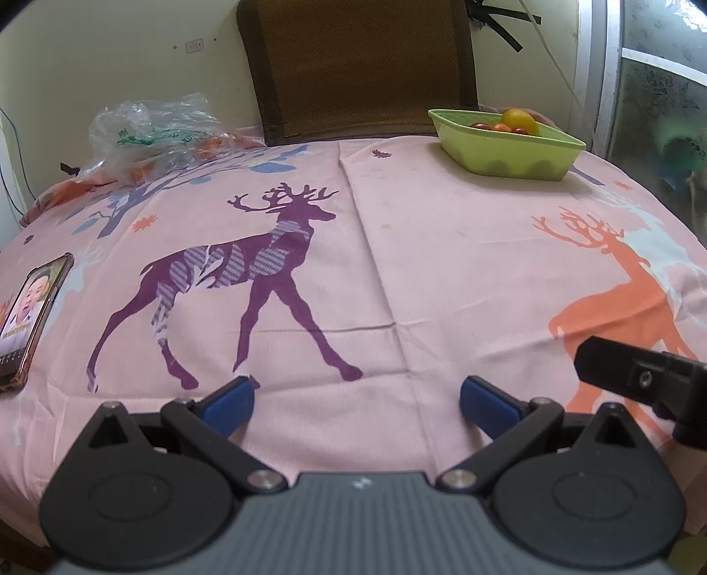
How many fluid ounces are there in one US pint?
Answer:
There are 16 US fluid ounces in one US pint.
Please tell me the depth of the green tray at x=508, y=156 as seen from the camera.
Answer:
The camera is 29.5 centimeters from the green tray at x=508, y=156.
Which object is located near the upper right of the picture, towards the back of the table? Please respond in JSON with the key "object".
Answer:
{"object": "container holding round produce"}
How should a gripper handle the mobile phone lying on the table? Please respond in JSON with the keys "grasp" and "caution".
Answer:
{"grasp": "Hold it gently by its two long side edges.", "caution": "Avoid pressing on the screen or letting the phone drop."}
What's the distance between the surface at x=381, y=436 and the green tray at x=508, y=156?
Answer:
Close to 30.3 centimeters.
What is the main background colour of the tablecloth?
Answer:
The main background colour of the tablecloth is pale pink.
